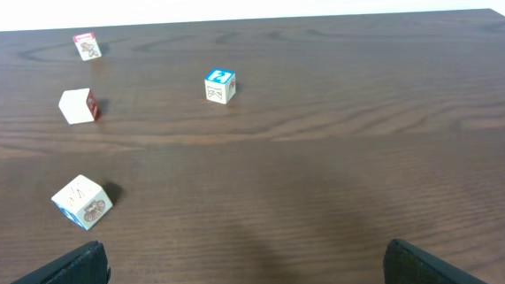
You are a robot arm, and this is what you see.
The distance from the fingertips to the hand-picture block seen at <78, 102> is 32 centimetres.
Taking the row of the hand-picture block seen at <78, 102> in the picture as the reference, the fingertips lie below it.
